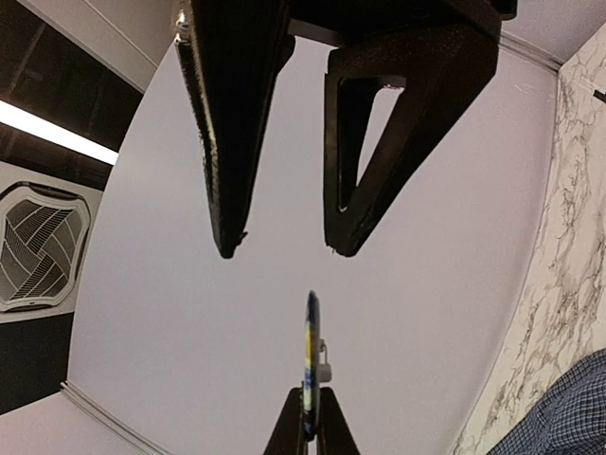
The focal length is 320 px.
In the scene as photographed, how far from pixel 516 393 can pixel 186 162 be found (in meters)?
0.78

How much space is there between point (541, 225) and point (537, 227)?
1.6cm

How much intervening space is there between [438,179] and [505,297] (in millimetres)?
266

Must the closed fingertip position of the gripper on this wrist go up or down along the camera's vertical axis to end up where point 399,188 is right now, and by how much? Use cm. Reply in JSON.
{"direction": "up", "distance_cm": 6.6}

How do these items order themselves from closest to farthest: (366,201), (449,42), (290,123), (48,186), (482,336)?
(449,42), (366,201), (482,336), (290,123), (48,186)

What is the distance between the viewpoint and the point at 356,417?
563mm

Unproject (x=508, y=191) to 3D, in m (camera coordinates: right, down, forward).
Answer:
(0.398, -0.085, 0.550)

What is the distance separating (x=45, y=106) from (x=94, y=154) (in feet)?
1.66

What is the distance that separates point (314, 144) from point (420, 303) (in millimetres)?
369

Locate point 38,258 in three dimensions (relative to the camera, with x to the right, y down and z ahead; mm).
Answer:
(-1643, 150, 1452)

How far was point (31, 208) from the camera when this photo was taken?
4.356ft

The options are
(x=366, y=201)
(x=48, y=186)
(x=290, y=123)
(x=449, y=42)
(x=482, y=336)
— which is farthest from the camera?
(x=48, y=186)

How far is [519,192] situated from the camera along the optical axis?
21.47 inches

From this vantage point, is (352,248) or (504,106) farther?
(504,106)

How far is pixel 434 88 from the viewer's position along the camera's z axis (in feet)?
0.23

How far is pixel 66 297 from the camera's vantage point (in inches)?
68.77

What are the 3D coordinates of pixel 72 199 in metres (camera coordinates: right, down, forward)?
(-1.500, -0.215, 1.635)

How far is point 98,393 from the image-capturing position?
66.4 cm

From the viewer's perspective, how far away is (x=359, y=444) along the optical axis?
21.92 inches

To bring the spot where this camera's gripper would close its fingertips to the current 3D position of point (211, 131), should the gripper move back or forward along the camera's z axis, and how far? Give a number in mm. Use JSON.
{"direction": "back", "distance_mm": 34}

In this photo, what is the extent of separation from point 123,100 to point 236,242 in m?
2.37

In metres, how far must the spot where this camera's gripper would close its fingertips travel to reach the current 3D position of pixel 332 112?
0.10

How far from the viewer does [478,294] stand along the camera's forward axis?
546mm

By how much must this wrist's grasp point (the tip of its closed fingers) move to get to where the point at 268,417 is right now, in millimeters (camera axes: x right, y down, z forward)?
(-87, 331, 498)

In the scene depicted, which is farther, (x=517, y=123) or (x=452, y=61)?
(x=517, y=123)

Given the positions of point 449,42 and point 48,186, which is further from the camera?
point 48,186

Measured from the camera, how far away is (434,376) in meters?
0.55
